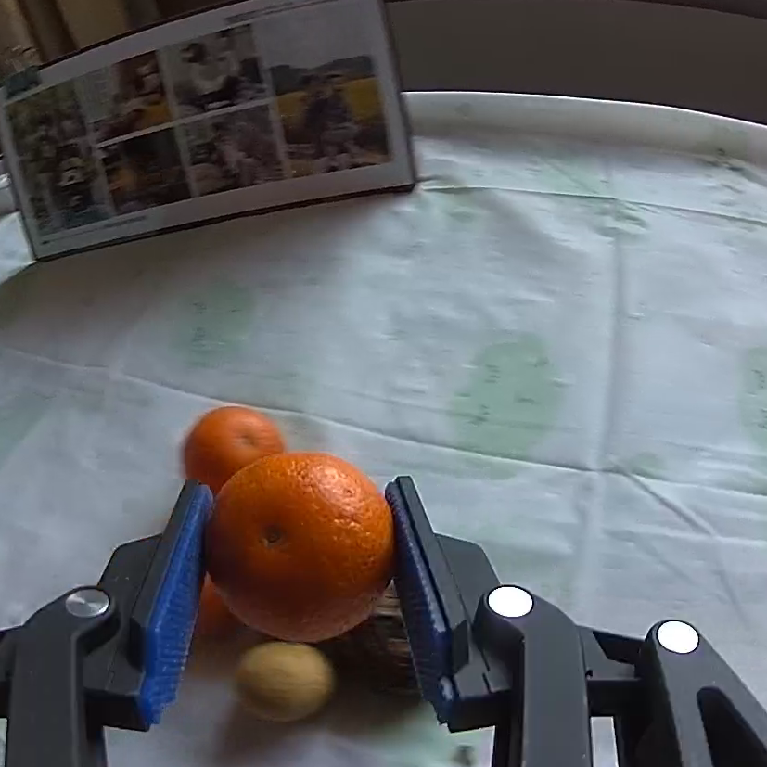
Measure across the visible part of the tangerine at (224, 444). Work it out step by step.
Actual size ≈ 3.6 cm
Edge pixels: (184, 469), (268, 417)
Size in pixels = sqrt((268 - 184)^2 + (469 - 417)^2) = 99 px
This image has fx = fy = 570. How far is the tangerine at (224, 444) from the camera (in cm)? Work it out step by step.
Distance from the camera = focal length * actual size / size in pixels = 570 * 3.6 / 99 = 20.7 cm
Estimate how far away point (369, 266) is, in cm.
30.0
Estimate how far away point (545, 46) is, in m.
0.555
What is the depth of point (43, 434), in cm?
26.6
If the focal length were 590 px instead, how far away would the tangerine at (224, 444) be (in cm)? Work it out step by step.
Distance from the camera = focal length * actual size / size in pixels = 590 * 3.6 / 99 = 21.5 cm
